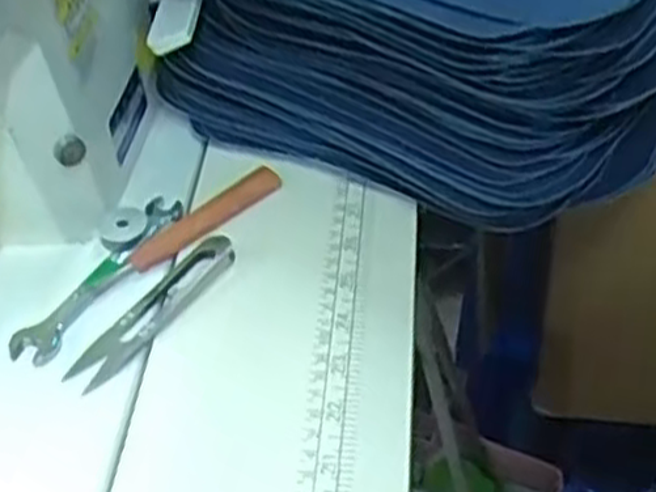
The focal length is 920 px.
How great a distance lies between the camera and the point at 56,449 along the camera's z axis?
39.2 centimetres

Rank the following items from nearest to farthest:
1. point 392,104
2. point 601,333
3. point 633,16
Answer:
point 633,16 < point 392,104 < point 601,333

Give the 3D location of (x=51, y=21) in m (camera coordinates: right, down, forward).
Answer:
(-0.128, -0.104, 0.427)

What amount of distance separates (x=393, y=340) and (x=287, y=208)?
112 mm

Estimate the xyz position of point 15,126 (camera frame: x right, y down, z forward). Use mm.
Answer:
(-147, -56, 431)

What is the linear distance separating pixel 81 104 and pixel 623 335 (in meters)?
0.357

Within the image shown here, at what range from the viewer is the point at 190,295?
1.489ft

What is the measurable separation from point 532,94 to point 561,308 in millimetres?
189

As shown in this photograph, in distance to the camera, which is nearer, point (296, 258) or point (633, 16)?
point (633, 16)

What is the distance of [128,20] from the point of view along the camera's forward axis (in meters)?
0.552

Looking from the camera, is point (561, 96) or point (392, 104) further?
point (392, 104)

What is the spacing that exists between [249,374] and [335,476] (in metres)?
0.070

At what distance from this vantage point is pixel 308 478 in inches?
14.68

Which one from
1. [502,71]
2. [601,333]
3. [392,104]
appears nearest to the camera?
[502,71]

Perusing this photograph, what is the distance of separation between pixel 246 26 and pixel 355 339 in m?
0.223

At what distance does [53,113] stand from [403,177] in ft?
0.595

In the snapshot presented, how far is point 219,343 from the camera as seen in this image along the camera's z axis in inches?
16.98

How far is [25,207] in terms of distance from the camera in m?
0.473

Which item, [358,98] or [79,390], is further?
[358,98]

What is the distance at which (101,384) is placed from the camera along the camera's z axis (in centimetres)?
42.0

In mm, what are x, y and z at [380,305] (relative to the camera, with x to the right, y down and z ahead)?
(26, 29, 451)

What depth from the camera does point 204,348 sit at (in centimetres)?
42.7

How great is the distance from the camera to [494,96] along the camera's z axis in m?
0.450
